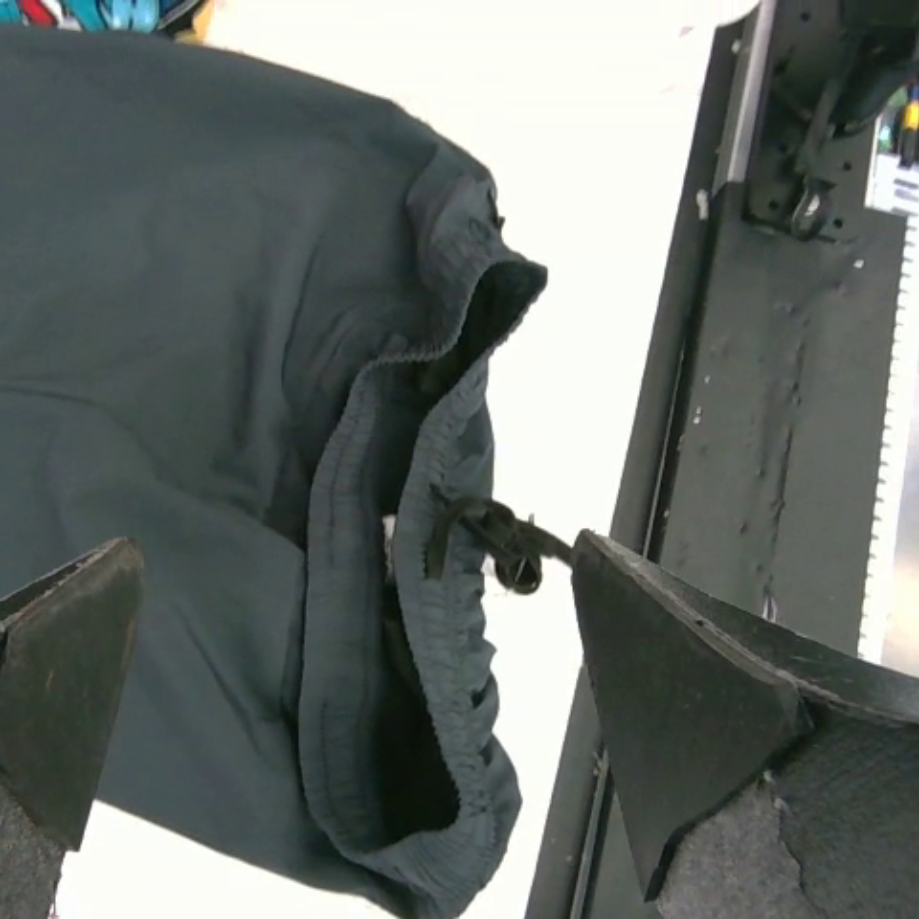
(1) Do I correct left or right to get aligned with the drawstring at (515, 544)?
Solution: right
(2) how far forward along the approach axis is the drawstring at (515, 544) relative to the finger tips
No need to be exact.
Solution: 5 inches
